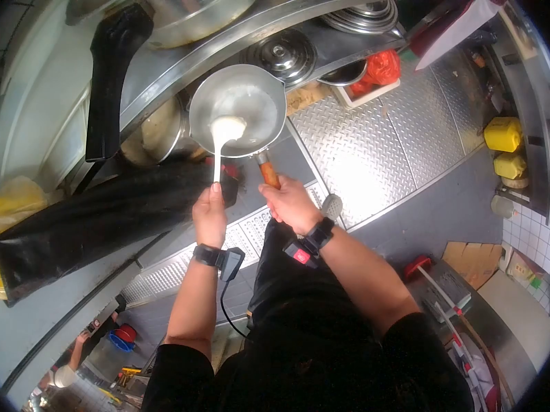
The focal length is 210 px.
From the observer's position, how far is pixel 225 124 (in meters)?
0.339

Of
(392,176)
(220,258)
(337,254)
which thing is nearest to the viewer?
(337,254)

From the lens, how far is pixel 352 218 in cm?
129.8

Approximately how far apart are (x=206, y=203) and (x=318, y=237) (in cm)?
21.2

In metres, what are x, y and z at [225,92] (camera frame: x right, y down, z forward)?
(-0.118, -0.273, 0.447)

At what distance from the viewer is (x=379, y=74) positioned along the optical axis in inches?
25.61

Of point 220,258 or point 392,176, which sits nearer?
point 220,258

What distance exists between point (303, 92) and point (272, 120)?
630 mm

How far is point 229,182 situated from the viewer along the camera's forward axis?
104.9 centimetres

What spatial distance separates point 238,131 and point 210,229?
0.186 metres

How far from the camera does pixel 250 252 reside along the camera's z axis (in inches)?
55.35

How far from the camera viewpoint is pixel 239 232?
1.391m

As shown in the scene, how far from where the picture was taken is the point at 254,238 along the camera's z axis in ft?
4.459

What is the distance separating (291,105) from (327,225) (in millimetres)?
822

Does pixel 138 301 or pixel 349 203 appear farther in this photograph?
pixel 138 301

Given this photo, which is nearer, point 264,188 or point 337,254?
point 337,254

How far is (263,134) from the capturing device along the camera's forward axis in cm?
46.7

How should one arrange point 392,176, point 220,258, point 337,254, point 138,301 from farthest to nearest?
point 138,301 > point 392,176 > point 220,258 > point 337,254

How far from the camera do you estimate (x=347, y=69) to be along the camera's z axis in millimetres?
626

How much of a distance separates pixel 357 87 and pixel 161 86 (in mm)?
812

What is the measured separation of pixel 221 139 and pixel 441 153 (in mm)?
1448

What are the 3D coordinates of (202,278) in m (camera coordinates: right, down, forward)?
(-0.135, 0.139, 0.368)

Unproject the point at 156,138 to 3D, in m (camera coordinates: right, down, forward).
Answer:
(-0.412, -0.237, 0.627)
